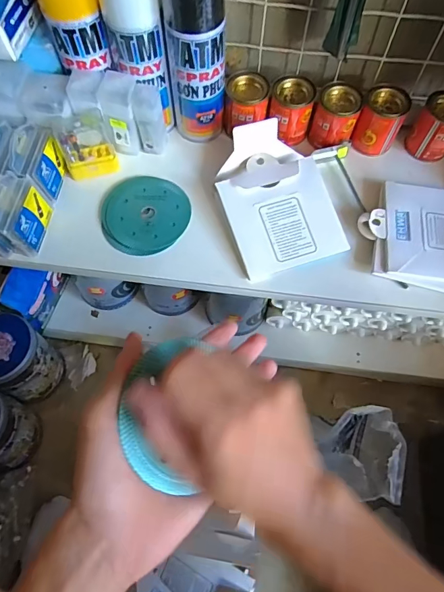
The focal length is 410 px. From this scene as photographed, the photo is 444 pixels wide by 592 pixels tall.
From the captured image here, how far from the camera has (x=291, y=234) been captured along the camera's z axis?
48.5cm

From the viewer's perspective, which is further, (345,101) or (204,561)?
(204,561)

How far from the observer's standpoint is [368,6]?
48.3 cm

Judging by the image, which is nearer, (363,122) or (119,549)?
(119,549)

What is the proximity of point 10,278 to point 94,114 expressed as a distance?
0.303 metres

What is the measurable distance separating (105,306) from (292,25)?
53.2 centimetres

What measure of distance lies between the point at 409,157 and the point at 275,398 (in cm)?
45.5

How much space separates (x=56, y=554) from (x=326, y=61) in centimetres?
60.6

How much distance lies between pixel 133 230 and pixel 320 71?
33.8 cm

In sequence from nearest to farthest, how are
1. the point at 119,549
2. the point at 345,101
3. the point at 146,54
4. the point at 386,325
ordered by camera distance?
the point at 119,549 → the point at 146,54 → the point at 345,101 → the point at 386,325

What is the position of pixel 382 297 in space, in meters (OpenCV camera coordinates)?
(0.189, 0.002, 0.480)

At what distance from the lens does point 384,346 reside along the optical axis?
0.764 metres

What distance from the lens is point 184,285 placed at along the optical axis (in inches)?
19.40

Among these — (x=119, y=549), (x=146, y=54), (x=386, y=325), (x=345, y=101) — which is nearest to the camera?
(x=119, y=549)

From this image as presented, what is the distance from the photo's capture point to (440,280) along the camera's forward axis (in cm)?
45.7

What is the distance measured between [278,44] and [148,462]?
529mm

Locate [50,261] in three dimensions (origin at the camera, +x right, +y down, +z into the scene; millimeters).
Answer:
(-206, -42, 488)

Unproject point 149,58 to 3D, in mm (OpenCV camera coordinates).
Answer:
(-82, -267, 457)

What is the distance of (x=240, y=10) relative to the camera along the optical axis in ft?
1.664

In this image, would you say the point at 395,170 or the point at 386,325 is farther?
the point at 386,325

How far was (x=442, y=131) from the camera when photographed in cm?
50.7

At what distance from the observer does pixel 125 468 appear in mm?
245

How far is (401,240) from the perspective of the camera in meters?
0.476
